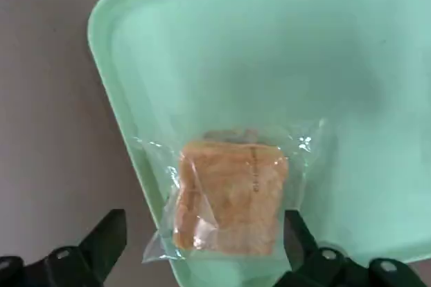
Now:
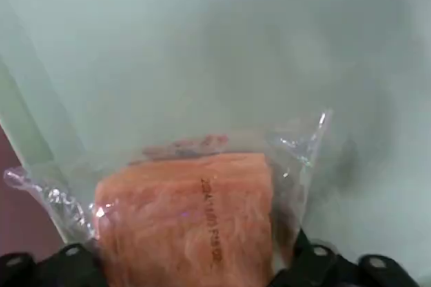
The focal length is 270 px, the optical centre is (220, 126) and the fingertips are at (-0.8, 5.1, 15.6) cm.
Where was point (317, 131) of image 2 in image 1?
[315, 132]
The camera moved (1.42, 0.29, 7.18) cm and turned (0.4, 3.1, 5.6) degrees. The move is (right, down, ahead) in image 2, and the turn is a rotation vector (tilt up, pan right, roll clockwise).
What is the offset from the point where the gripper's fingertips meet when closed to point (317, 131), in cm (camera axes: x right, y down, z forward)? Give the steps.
Match in image 1: (315, 132)
Lens distortion: too large to triangulate
Depth by eye ≈ 13.9 cm
Right of the camera = (x - centre x) * depth / focal length = (317 - 220) * 13.9 / 270 = 5.0 cm
Down from the camera = (y - centre y) * depth / focal length = (131 - 126) * 13.9 / 270 = 0.3 cm
Offset = (right, down, depth) - fingertips = (5.0, 0.3, 13.9) - (-0.8, 5.1, 15.6) = (5.8, -4.8, -1.7) cm
Is that point where the fingertips would close? no
